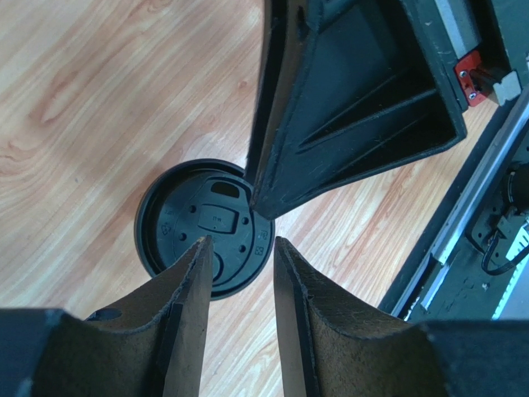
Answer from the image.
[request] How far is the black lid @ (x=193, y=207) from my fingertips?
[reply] About 7.1 centimeters from the black lid @ (x=193, y=207).
